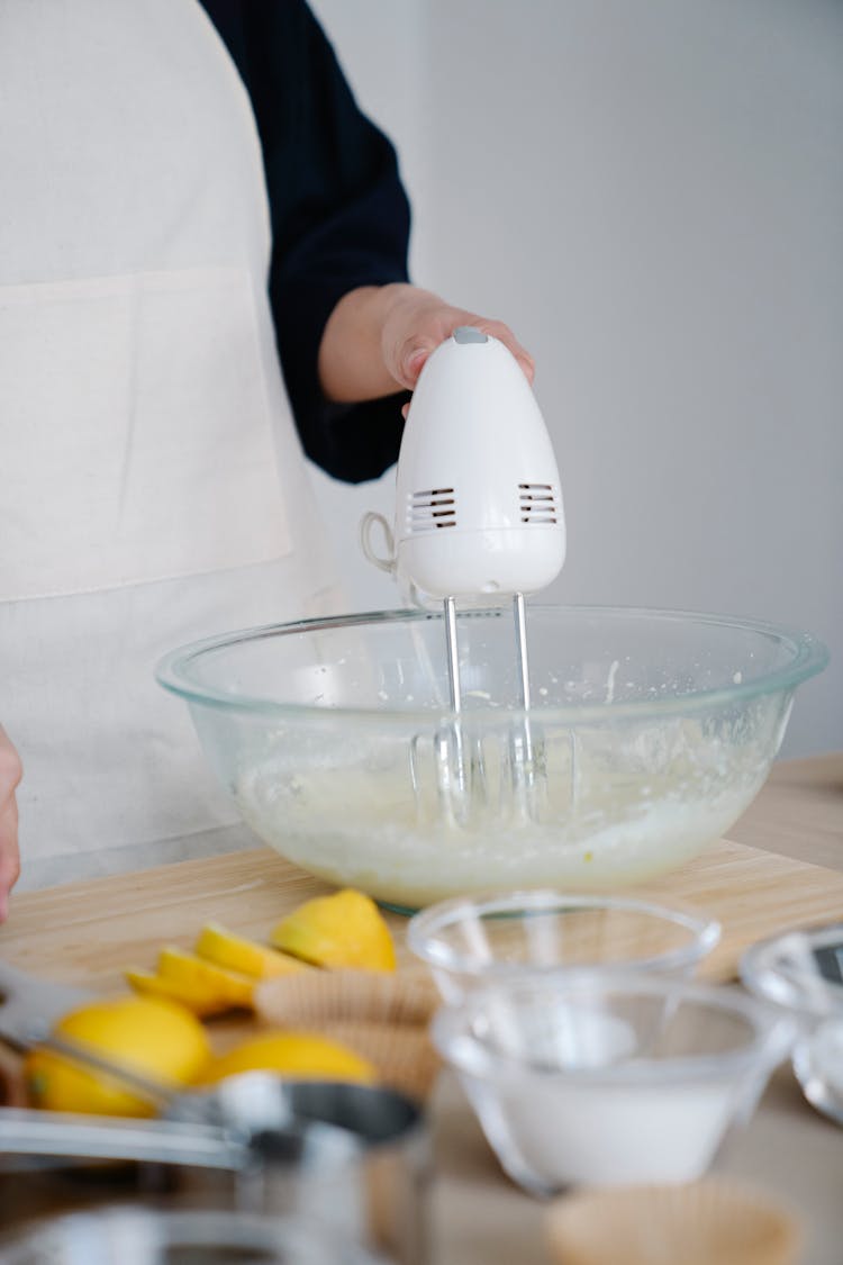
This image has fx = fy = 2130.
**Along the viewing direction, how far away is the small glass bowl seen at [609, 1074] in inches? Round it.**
26 inches

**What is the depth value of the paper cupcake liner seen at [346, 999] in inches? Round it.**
31 inches

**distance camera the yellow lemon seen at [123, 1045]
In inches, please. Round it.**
28 inches

